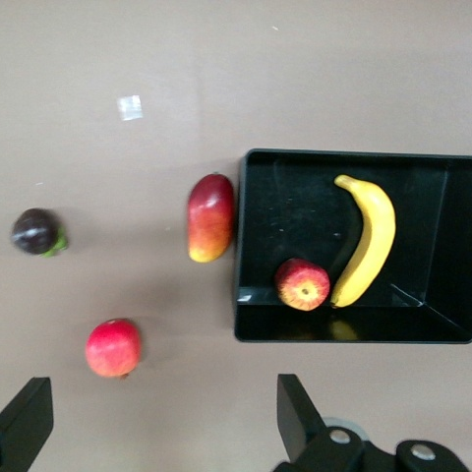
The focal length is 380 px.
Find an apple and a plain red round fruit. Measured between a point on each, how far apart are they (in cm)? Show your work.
Apple: pixel (302, 282), depth ≈ 50.6 cm
Plain red round fruit: pixel (114, 344), depth ≈ 52.5 cm
Gap in the image plane ≈ 26.8 cm
Depth gap = 52.5 - 50.6 = 1.9 cm
Distance = √(gap in the image plane² + depth gap²) = √(26.8² + 1.9²) = 26.9 cm
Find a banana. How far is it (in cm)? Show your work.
Pixel: (368, 260)
Opposite edges: (361, 294), (365, 181)
Apparent size = √((365 - 361)² + (294 - 181)²) = 113 px
Actual size ≈ 15.9 cm
Distance from the camera = focal length · actual size / apparent size = 380 · 15.9 / 113 = 53.5 cm
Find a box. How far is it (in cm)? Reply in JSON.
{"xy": [425, 297], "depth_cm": 58.8}
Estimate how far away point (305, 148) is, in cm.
53.1
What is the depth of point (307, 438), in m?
0.113
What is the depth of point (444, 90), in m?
0.517
